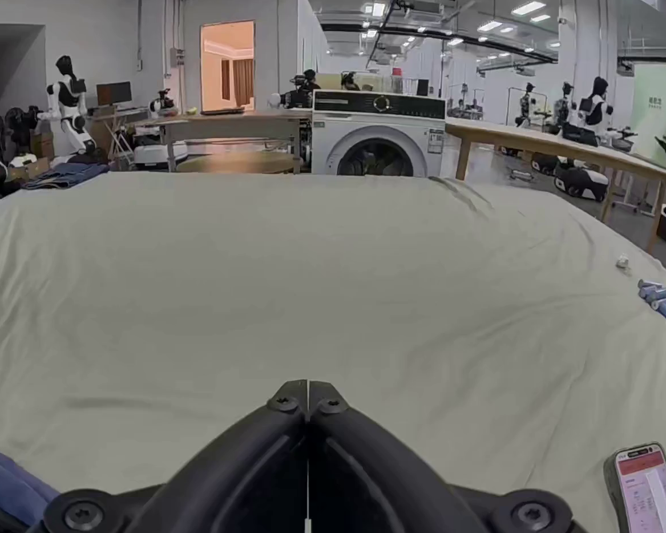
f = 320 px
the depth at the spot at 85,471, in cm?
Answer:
16.9 centimeters
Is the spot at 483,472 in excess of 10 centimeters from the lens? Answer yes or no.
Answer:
yes
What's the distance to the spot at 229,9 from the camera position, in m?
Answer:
4.648 meters
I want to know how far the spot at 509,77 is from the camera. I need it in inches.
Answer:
234.4 inches
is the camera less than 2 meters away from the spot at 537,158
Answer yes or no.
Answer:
no
